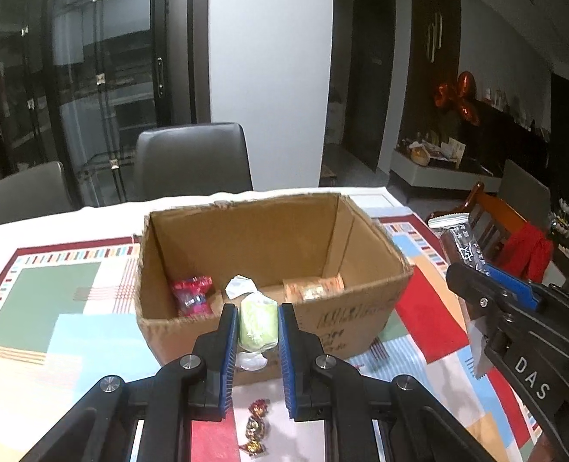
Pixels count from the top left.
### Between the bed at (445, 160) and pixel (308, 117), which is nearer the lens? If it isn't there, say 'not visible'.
not visible

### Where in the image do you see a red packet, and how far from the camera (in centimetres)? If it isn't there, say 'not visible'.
(191, 294), 30.3 cm

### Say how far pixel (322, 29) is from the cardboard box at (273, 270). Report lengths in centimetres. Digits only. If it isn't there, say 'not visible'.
123.5

